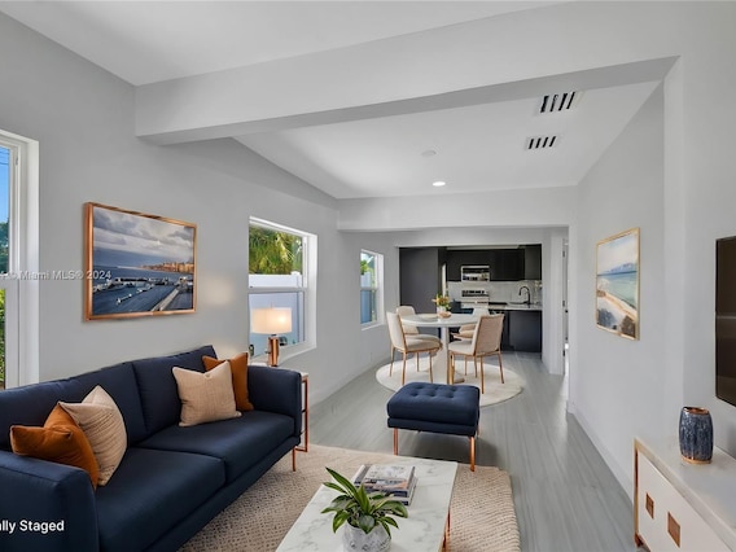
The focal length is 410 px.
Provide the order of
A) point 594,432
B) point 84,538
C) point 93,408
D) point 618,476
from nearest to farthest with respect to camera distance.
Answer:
1. point 84,538
2. point 93,408
3. point 618,476
4. point 594,432

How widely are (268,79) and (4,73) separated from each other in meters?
1.23

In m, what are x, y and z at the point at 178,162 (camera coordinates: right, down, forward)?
(-1.36, -0.81, 2.94)

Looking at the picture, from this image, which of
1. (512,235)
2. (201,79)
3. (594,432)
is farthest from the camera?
(512,235)

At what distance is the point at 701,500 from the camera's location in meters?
1.41

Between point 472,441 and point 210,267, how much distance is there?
2.39m

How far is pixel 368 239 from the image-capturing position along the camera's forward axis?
6.84 meters

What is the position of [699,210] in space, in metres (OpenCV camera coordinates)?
(1.33, -0.26, 1.69)

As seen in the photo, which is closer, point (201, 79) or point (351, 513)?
point (351, 513)

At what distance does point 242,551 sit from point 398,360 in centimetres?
542

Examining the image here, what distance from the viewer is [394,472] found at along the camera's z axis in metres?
2.12

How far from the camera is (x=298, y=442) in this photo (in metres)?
2.95

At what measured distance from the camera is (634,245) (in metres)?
2.72

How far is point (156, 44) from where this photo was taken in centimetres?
215

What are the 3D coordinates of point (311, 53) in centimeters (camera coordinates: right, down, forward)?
(-30, -119, 221)

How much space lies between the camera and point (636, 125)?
272 cm

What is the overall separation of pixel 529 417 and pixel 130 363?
3723mm

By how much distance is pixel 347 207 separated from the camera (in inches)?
219

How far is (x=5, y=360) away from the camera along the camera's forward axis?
1.99 m

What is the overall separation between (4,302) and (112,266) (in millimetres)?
570

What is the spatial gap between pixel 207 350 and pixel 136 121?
1.64 meters

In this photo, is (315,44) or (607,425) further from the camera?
(607,425)

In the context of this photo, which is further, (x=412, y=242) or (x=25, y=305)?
(x=412, y=242)
